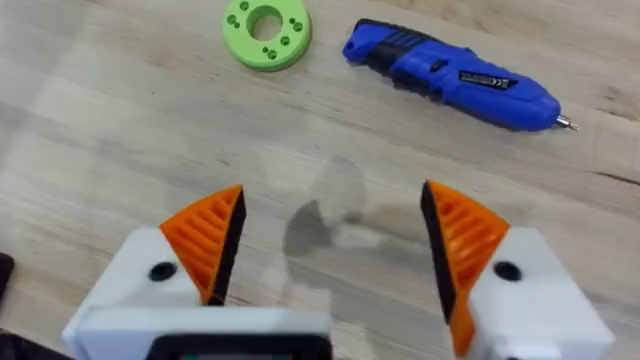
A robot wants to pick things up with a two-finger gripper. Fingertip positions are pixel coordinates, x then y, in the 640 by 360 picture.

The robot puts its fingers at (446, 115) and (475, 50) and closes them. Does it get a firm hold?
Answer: Yes

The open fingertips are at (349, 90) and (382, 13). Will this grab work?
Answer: No

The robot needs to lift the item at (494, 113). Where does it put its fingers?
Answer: [[428, 111], [463, 43]]

